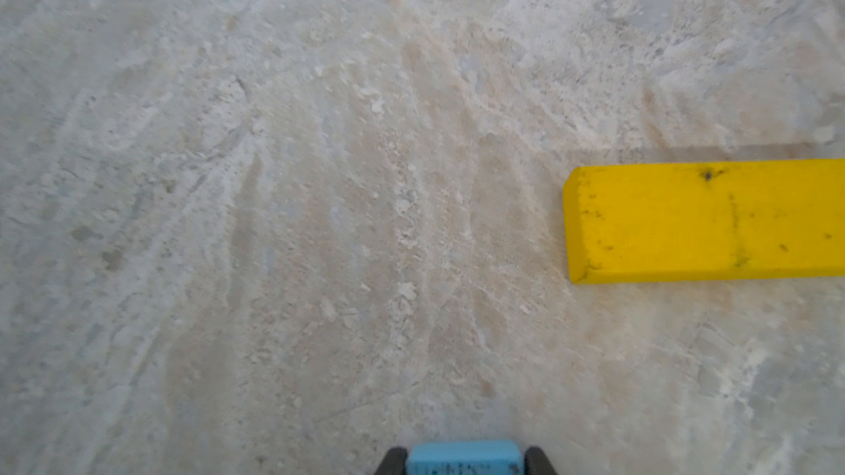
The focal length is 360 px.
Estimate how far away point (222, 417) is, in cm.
10.2
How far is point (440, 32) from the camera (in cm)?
12.7
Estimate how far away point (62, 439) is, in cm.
10.1
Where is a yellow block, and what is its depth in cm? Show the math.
Pixel: (784, 217)
Edges: (741, 161), (744, 278)
Apparent size = sqrt((744 - 741)^2 + (278 - 161)^2) = 117 px
Physical size ≈ 3.0 cm
Depth = focal length * physical size / apparent size = 360 * 3.0 / 117 = 9.2 cm
